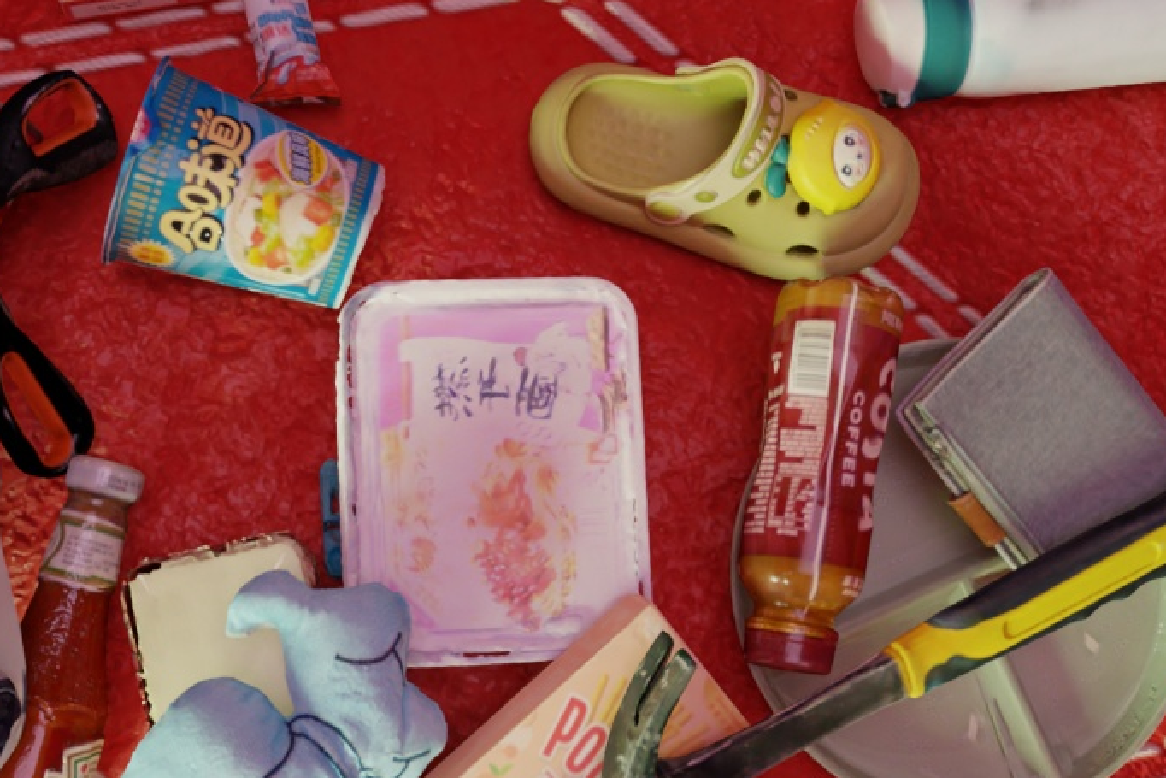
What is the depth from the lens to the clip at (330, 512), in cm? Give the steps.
Edges: (327, 459), (332, 578)
True span parallel to the image plane ≈ 5.6 cm
Span in the image = √((332 − 327)² + (578 − 459)²) = 119 px
Focal length ≈ 1570 px
Distance = focal length × true span ÷ span in the image = 1570 × 5.6 ÷ 119 = 73.9 cm
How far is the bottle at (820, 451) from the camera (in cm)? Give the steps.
Edges: (847, 277), (782, 669)
True span parallel to the image plane ≈ 17.9 cm
Span in the image = √((847 − 782)² + (669 − 277)²) = 397 px
Distance = focal length × true span ÷ span in the image = 1570 × 17.9 ÷ 397 = 70.8 cm
